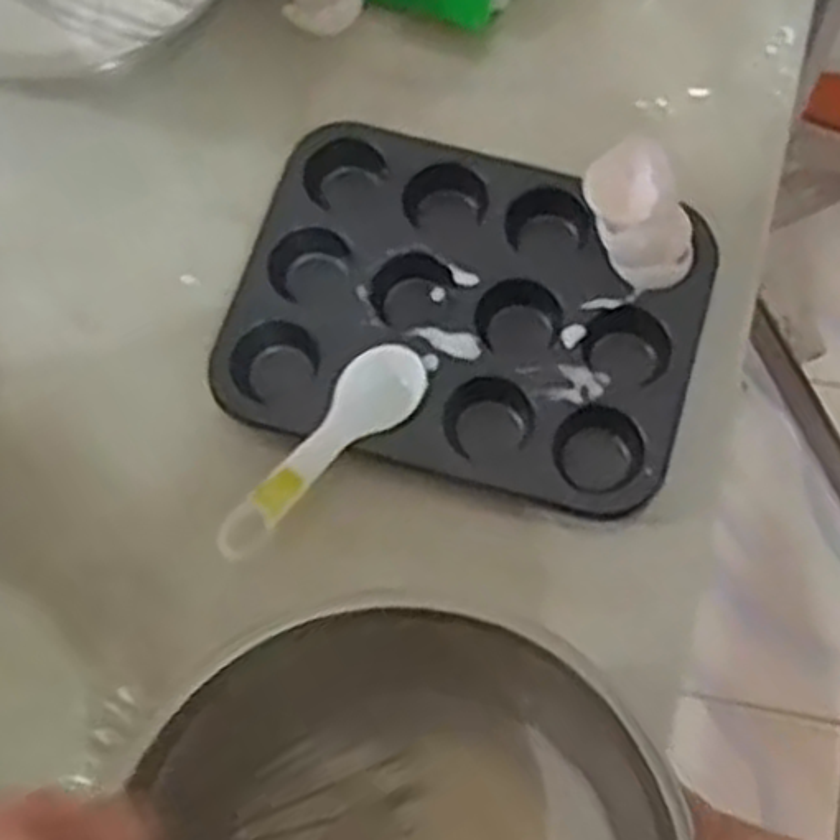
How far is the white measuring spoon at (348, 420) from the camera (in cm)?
61.7
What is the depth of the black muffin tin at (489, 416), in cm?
65.1
